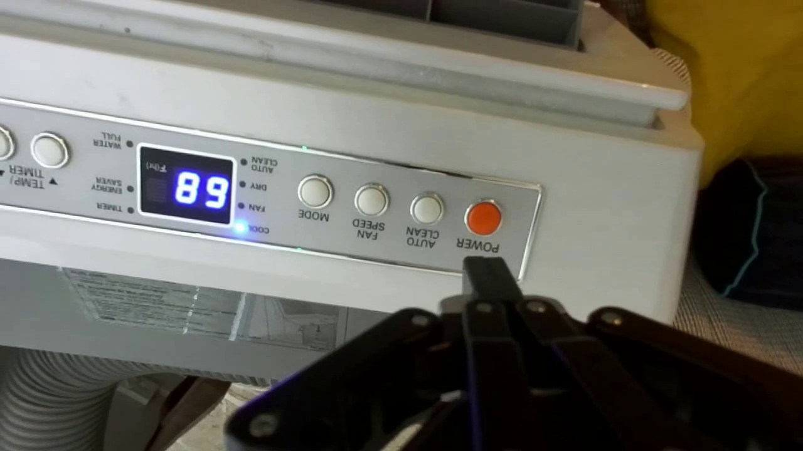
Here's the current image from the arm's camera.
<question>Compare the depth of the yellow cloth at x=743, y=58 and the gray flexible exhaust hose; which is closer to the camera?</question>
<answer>The yellow cloth</answer>
